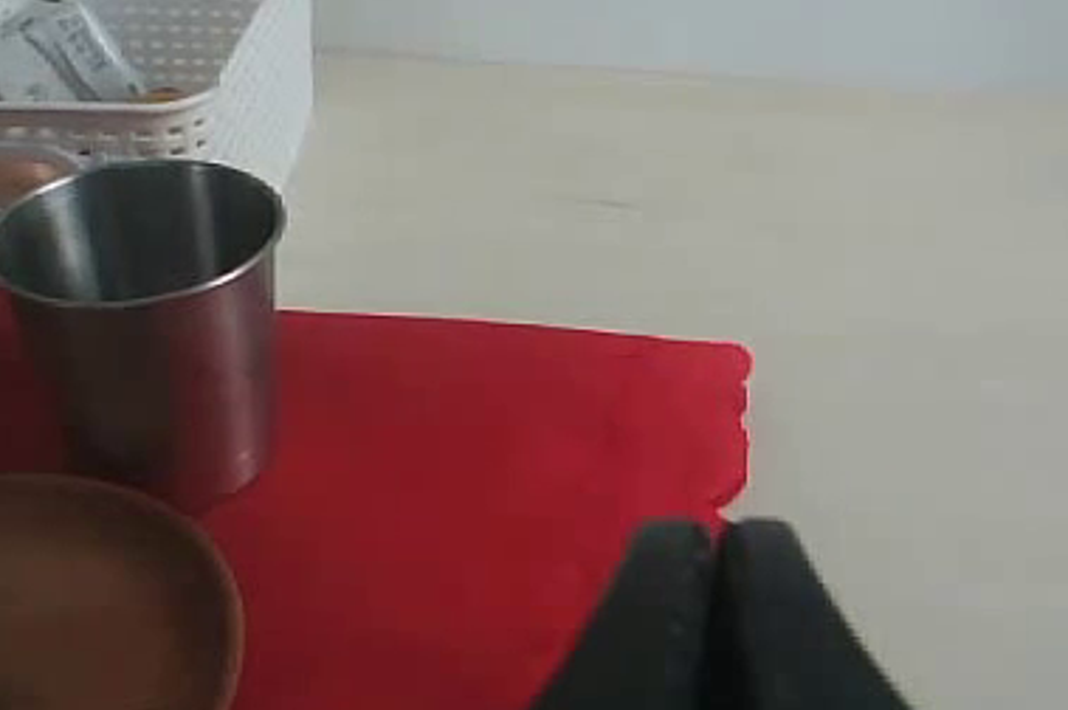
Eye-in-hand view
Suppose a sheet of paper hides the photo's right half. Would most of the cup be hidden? No
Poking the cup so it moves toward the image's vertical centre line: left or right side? Left
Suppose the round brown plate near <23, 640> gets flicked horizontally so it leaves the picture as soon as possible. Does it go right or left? Left
